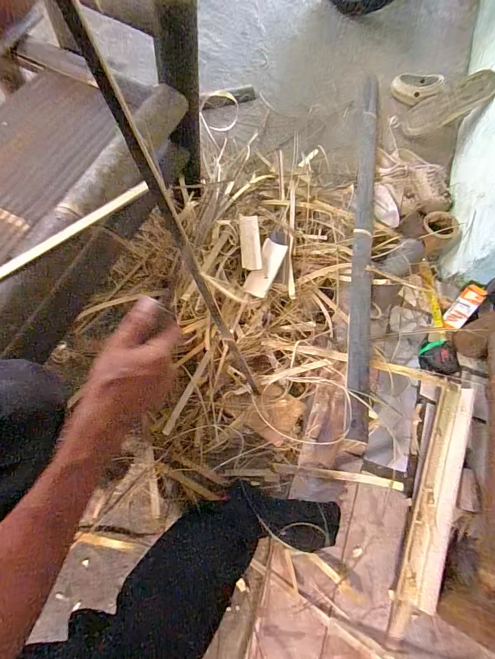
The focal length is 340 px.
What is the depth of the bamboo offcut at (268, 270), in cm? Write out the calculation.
Endpoints: (278, 243), (251, 296)
Real size ≈ 13.8 cm
Size in pixels = √((278 - 251)² + (296 - 243)²) = 59 px
Depth = focal length × real size / size in pixels = 340 × 13.8 / 59 = 79.5 cm
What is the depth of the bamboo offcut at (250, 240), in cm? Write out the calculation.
Endpoints: (248, 215), (252, 271)
Real size ≈ 12.9 cm
Size in pixels = √((252 - 248)² + (271 - 215)²) = 56 px
Depth = focal length × real size / size in pixels = 340 × 12.9 / 56 = 78.3 cm
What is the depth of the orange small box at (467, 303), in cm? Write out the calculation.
Endpoints: (480, 285), (446, 328)
Real size ≈ 13.1 cm
Size in pixels = √((480 - 446)² + (328 - 285)²) = 55 px
Depth = focal length × real size / size in pixels = 340 × 13.1 / 55 = 81.0 cm
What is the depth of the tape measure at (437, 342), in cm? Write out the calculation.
Endpoints: (421, 263), (452, 375)
Real size ≈ 28.5 cm
Size in pixels = √((452 - 421)² + (375 - 263)²) = 116 px
Depth = focal length × real size / size in pixels = 340 × 28.5 / 116 = 83.5 cm
